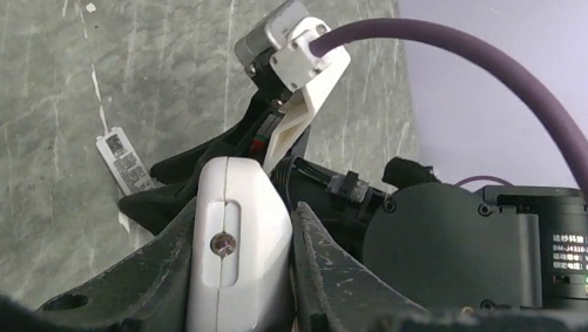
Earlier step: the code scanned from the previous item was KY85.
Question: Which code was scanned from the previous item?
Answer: KY85

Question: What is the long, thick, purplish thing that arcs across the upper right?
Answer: It is a cable.

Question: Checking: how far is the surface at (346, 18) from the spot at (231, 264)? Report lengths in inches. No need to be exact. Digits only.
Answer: 23

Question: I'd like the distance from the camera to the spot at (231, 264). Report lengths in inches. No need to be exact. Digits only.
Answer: 4

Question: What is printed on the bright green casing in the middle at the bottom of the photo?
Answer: The casing there is white, not green, and no printing is visible on it.

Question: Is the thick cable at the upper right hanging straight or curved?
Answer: The thick cable is curved in a wide arc.

